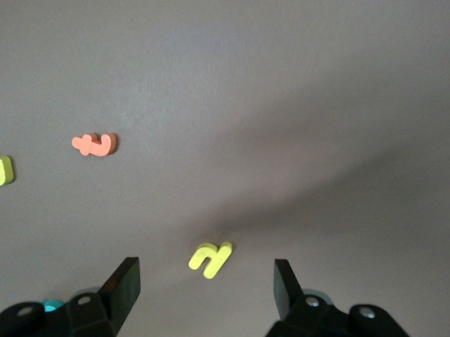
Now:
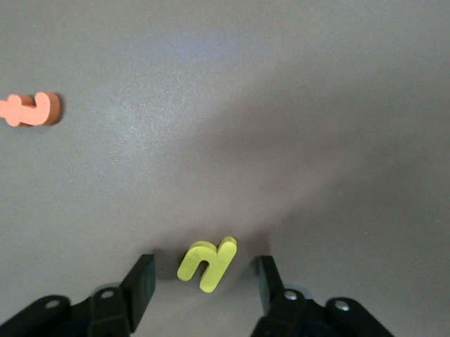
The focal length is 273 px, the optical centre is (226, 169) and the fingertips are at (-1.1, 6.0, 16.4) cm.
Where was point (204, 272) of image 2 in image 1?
[208, 264]
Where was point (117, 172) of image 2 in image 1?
[150, 182]
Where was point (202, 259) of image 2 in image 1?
[206, 256]
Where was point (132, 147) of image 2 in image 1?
[164, 161]
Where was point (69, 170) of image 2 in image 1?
[119, 186]
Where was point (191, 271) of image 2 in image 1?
[198, 263]
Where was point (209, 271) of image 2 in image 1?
[211, 264]
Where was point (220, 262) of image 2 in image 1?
[219, 258]
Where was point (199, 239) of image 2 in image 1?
[205, 241]
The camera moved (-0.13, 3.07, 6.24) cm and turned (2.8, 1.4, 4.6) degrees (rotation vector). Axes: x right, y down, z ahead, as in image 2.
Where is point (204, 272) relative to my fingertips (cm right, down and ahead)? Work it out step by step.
In image 1: (208, 264)
Lens distortion: small
Corrected for the turn = (208, 264) rotated by (-2.8, -1.4, -4.6) degrees = (209, 281)
Shift in y = 281 - 272 = 9 px, too small to triangulate
Estimated depth ≈ 15.1 cm
Right of the camera = (x - centre x) * depth / focal length = (204 - 226) * 15.1 / 273 = -1.2 cm
Down from the camera = (y - centre y) * depth / focal length = (272 - 169) * 15.1 / 273 = 5.7 cm
From the fingertips = (right, down, depth) - fingertips = (-1.2, 5.7, 15.1) - (-1.1, 6.0, 16.4) = (-0.1, -0.3, -1.3) cm
Between the fingers? yes
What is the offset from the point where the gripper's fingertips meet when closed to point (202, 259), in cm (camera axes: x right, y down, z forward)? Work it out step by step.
In image 1: (206, 256)
Lens distortion: small, but there's too little parallax to triangulate reliably
Estimated depth ≈ 14.8 cm
Right of the camera = (x - centre x) * depth / focal length = (202 - 226) * 14.8 / 273 = -1.3 cm
Down from the camera = (y - centre y) * depth / focal length = (259 - 169) * 14.8 / 273 = 4.9 cm
From the fingertips = (right, down, depth) - fingertips = (-1.3, 4.9, 14.8) - (-1.1, 6.0, 16.4) = (-0.2, -1.1, -1.6) cm
Between the fingers? maybe
